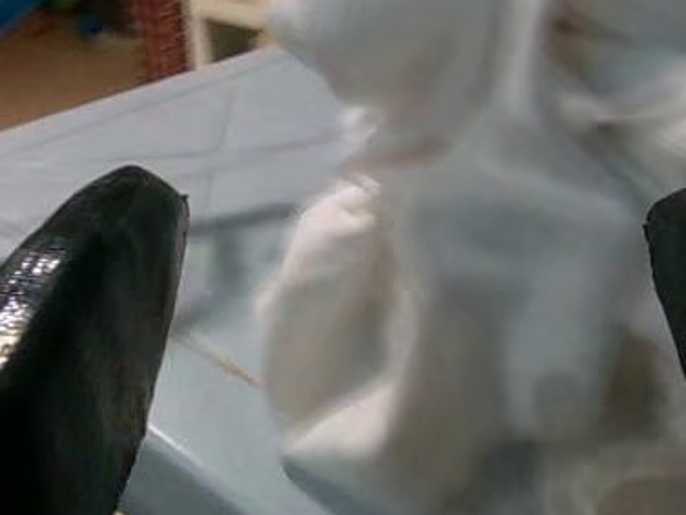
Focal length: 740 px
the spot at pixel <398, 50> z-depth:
0.149 metres
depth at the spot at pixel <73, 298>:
0.070 metres
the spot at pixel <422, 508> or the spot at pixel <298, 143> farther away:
The spot at pixel <298, 143>
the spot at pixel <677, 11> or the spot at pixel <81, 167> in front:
The spot at pixel <677, 11>
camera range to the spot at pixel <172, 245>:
0.096 metres
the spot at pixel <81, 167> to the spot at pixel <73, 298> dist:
0.269 metres
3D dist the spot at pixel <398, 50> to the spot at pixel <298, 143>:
0.199 metres
